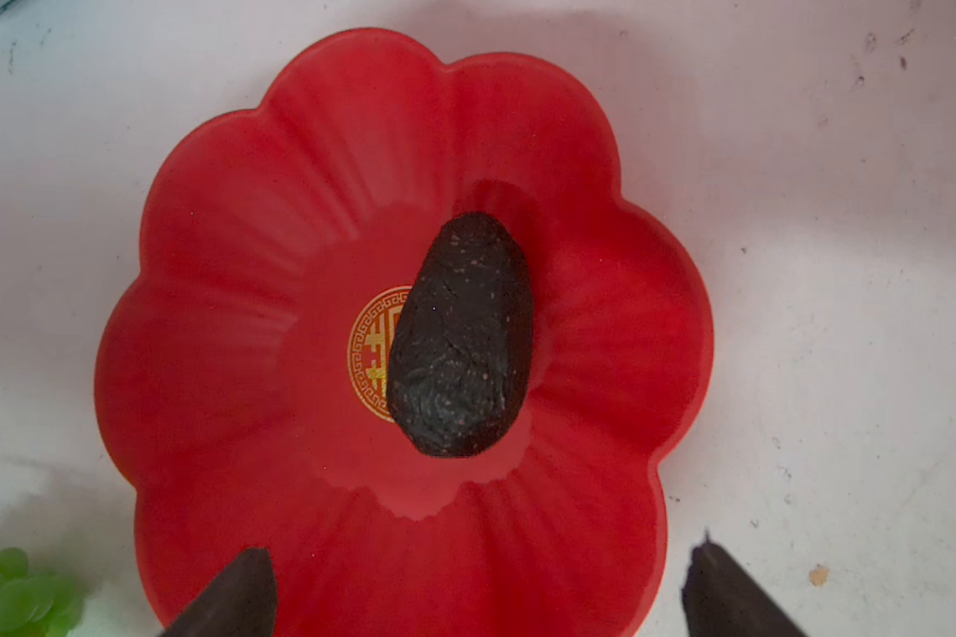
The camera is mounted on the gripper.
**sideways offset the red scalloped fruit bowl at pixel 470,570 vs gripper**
Left 3 millimeters

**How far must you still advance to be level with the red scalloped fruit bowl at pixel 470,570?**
91 millimeters

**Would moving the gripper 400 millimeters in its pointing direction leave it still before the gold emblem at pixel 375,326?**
No

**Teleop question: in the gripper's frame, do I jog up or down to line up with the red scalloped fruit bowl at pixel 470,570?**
Down

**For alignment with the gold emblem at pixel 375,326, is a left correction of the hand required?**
Yes

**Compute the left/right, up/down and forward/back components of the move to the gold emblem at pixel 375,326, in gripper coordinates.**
Left 49 millimeters; down 63 millimeters; forward 167 millimeters

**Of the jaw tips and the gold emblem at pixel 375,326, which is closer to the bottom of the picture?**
The jaw tips

